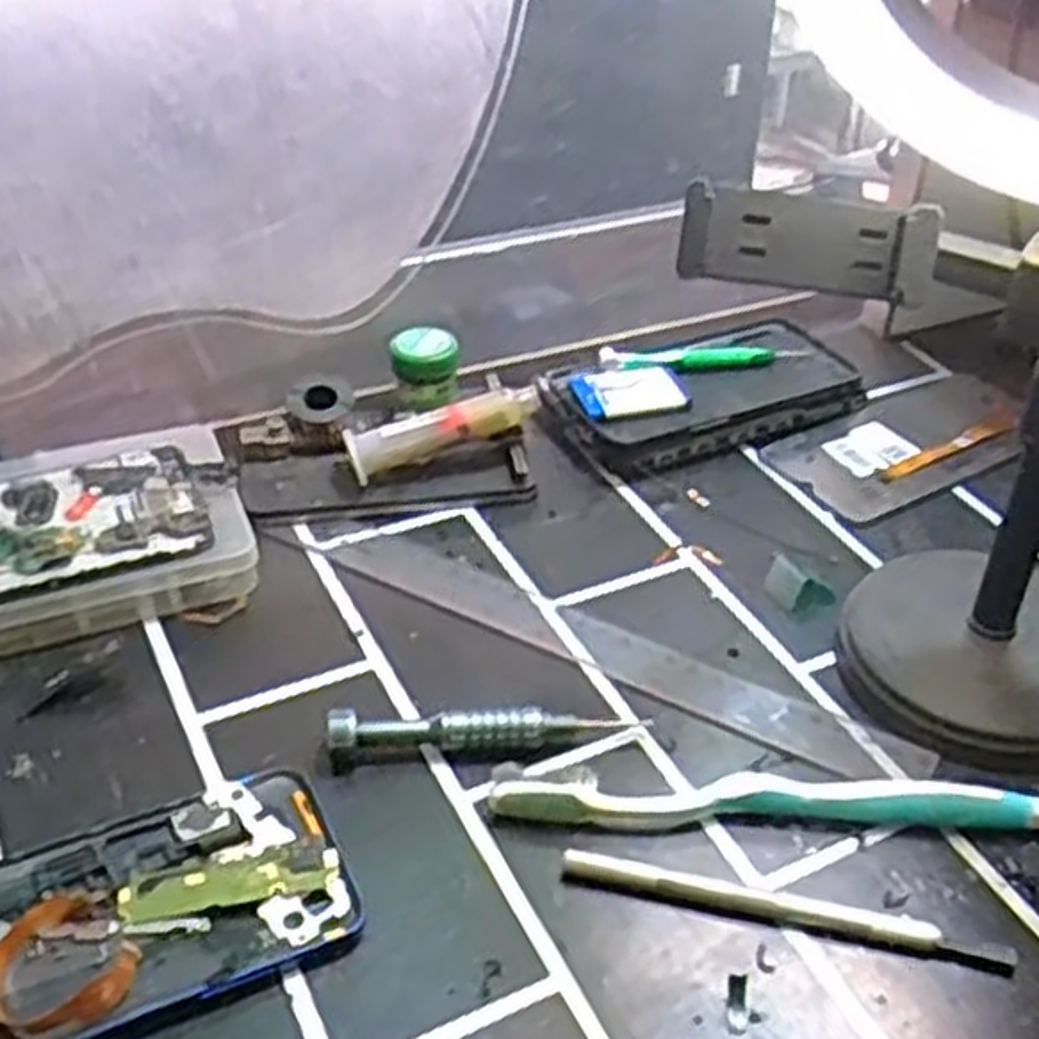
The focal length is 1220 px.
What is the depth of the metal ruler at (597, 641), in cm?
47.6
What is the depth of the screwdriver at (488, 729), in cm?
42.6
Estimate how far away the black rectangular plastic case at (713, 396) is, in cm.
60.3
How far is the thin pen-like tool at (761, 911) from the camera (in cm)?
37.7
